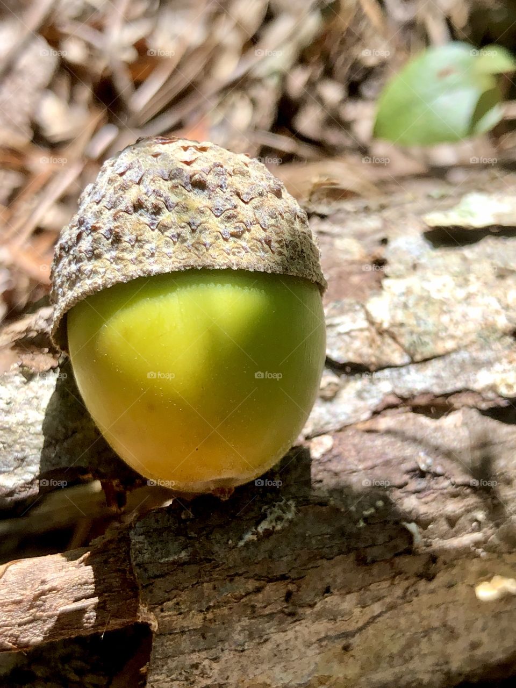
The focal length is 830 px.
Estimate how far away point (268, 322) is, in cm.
6.0
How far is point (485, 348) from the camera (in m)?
0.08
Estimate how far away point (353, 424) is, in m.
0.07
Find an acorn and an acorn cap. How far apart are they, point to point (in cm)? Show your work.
Acorn: at (191, 313), depth ≈ 5.8 cm
Acorn cap: at (178, 221), depth ≈ 6.1 cm
Offset in the image plane ≈ 0.7 cm
Depth offset = 6.1 - 5.8 = 0.3 cm
Straight-line distance = √(offset in the image plane² + depth offset²) = √(0.7² + 0.3²) = 0.8 cm
